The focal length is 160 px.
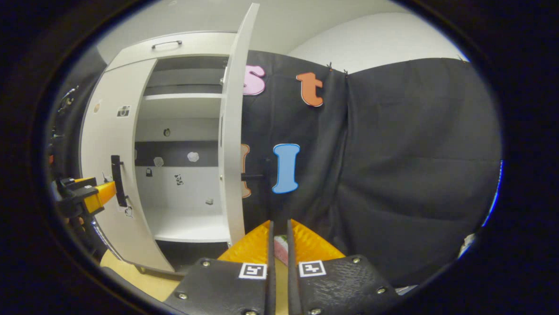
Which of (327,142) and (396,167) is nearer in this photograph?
(396,167)

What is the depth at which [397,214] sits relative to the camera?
1.496ft

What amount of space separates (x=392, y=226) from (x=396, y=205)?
0.112 m

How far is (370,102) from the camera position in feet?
2.133

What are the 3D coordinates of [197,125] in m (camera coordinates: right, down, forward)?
(-0.288, -0.131, 0.467)

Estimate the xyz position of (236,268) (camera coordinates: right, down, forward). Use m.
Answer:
(-0.023, 0.068, 0.059)

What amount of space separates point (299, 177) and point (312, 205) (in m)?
0.186

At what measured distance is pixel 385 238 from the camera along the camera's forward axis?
0.465 m

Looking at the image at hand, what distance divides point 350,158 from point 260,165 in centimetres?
45.6

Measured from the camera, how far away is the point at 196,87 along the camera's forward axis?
439 mm

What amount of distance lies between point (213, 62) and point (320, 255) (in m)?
0.484

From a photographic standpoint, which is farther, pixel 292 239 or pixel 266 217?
pixel 266 217

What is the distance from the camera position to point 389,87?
1.788 feet

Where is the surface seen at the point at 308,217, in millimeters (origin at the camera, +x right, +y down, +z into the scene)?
(154, 355, 725)

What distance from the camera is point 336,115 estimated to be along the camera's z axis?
0.740m

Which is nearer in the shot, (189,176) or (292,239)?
(292,239)

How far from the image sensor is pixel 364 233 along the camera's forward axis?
571mm

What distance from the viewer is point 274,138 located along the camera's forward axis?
0.656 m

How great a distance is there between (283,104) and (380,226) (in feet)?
2.587

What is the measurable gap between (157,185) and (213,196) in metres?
0.226

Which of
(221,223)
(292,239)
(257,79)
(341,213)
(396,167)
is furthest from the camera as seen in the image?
(341,213)

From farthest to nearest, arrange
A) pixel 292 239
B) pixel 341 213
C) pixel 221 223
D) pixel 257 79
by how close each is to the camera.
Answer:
pixel 341 213, pixel 257 79, pixel 221 223, pixel 292 239

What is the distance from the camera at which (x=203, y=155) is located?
482mm
